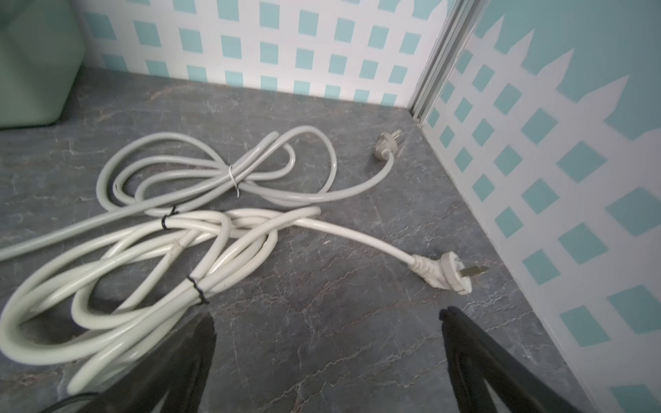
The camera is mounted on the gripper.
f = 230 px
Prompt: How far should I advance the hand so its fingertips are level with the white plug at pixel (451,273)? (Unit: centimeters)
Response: It's 9.2cm.

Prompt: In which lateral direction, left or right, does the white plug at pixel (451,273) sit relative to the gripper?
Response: Right, no doubt.

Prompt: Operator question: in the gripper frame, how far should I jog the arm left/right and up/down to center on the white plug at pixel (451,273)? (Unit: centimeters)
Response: The gripper should go 10.9cm to the right and 5.5cm down.

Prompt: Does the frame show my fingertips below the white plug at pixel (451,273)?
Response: Yes.

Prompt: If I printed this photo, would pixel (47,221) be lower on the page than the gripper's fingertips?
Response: No.

